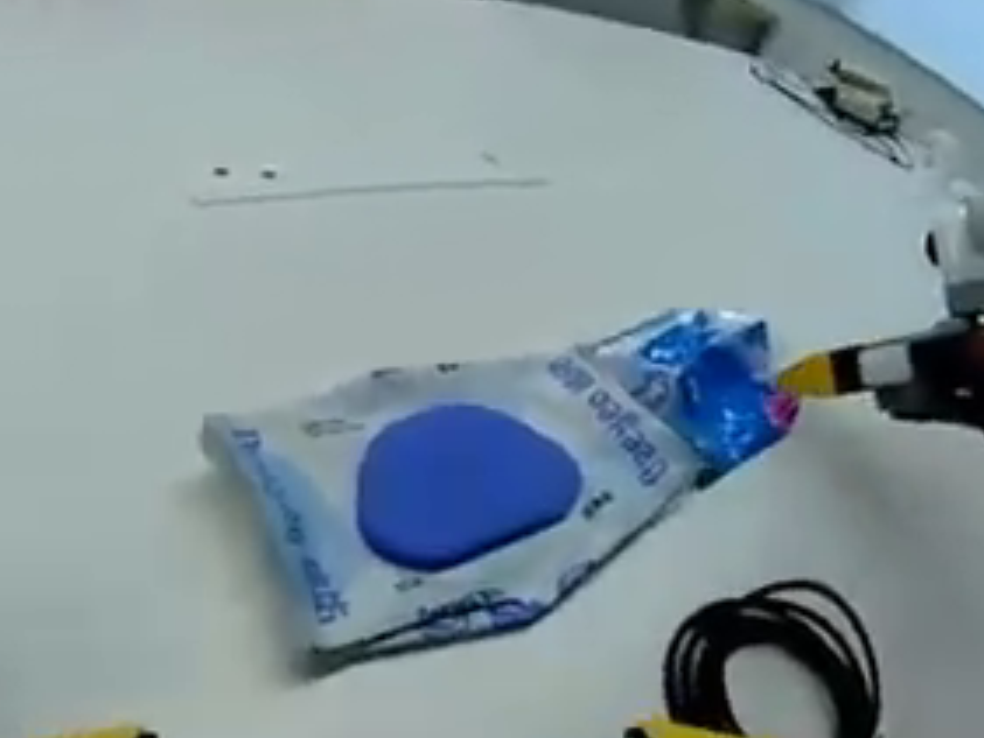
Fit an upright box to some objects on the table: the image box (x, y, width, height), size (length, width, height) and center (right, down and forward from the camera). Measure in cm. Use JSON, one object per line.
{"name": "white wet wipes pack", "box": [203, 350, 497, 308], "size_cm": [20.1, 12.5, 2.1], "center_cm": [-0.8, 4.7, 31.5]}

